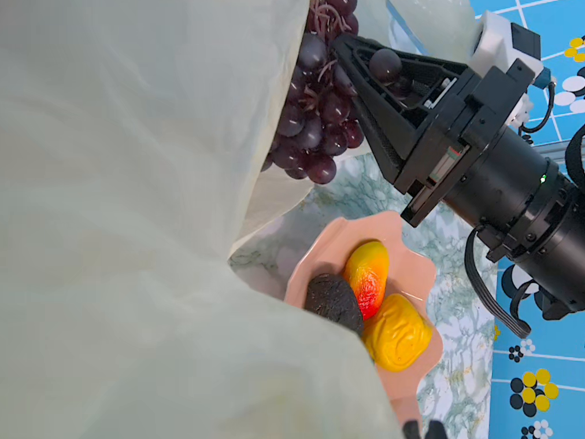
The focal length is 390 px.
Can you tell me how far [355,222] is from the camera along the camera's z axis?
389 millimetres

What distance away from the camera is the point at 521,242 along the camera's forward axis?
0.589 feet

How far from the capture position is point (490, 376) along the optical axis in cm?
69.0

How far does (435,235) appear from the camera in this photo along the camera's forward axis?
58.6 centimetres

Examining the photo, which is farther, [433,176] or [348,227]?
[348,227]

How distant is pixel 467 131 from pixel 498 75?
0.120 ft

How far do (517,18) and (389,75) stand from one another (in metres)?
0.468

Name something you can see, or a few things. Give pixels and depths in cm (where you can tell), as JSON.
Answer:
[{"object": "plastic bag", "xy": [51, 255]}, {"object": "bowl", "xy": [412, 267], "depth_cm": 45.0}]

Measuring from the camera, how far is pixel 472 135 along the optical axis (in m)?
0.156

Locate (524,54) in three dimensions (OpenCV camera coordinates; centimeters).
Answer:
(14.6, -10.0, 21.8)

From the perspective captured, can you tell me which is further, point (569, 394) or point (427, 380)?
point (569, 394)

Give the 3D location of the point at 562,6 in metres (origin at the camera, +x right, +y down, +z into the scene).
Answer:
(0.378, -0.290, 0.469)

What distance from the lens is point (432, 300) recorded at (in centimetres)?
56.9

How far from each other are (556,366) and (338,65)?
2.417 feet

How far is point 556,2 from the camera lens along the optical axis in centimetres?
46.8

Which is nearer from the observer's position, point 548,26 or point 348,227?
point 348,227

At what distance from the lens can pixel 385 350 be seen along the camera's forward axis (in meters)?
0.406

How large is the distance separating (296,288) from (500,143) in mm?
238
